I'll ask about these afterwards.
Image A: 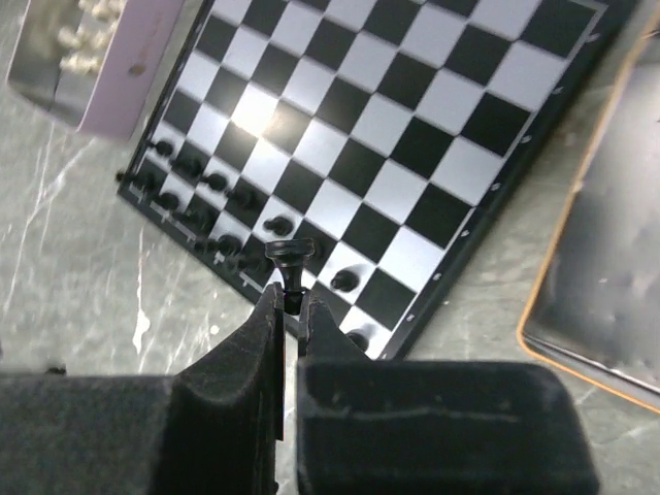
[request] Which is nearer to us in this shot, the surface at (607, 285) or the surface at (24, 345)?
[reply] the surface at (607, 285)
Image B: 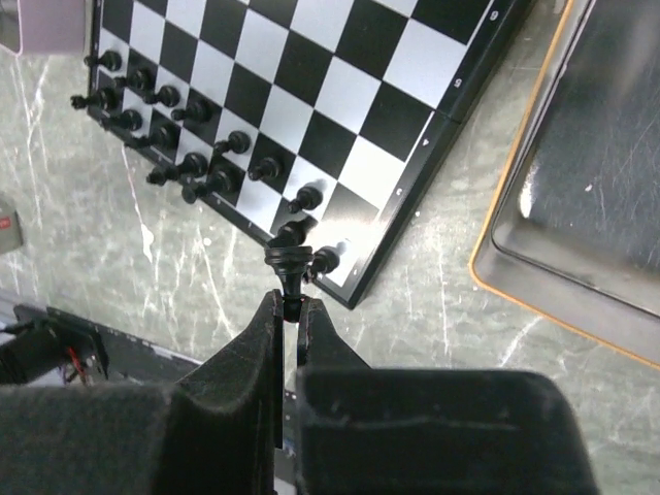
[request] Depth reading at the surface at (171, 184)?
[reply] 0.373 m
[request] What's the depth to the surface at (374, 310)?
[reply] 0.315 m
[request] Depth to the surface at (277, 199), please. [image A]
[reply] 0.326 m
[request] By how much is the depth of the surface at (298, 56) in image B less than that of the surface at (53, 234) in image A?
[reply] 0.192 m
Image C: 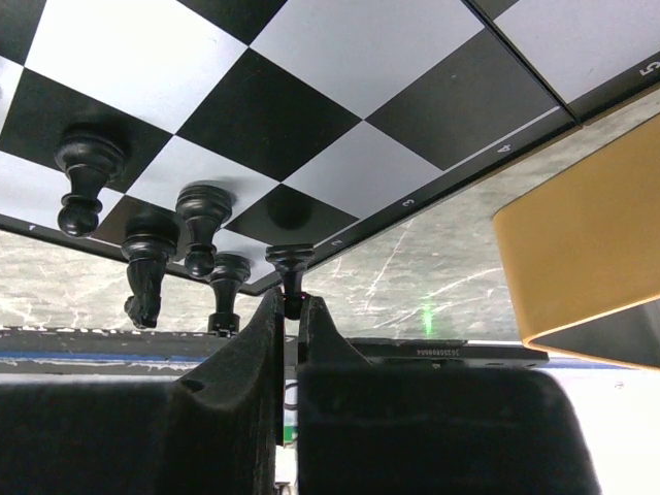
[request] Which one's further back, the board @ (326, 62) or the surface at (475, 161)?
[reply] the surface at (475, 161)
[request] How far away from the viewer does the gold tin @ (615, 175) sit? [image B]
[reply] 0.212 m
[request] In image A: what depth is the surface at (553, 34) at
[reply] 0.258 m
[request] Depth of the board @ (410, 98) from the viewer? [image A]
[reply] 0.289 m
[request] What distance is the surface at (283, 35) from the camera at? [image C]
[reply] 0.083 m
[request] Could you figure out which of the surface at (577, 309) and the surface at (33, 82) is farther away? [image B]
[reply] the surface at (33, 82)
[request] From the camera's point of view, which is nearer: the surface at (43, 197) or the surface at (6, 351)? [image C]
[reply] the surface at (43, 197)
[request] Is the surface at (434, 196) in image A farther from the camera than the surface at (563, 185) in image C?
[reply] yes
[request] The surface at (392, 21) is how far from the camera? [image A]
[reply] 0.294 m
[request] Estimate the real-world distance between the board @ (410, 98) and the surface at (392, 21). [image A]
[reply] 0.053 m
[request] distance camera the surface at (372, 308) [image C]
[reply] 0.265 m
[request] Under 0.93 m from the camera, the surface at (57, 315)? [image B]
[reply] yes
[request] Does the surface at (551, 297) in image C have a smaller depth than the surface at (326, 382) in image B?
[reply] no
